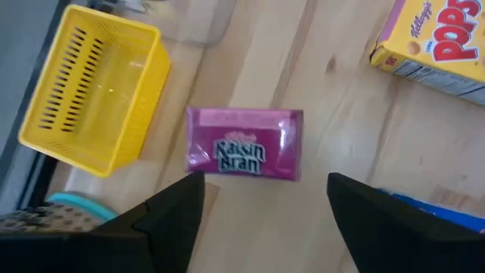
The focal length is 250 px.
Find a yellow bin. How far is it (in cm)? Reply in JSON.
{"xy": [91, 86], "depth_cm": 29.5}
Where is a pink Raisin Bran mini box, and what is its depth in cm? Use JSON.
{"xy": [245, 144], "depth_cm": 14.2}
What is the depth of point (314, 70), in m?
0.262
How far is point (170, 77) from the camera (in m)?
0.288
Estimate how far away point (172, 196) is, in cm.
8.0
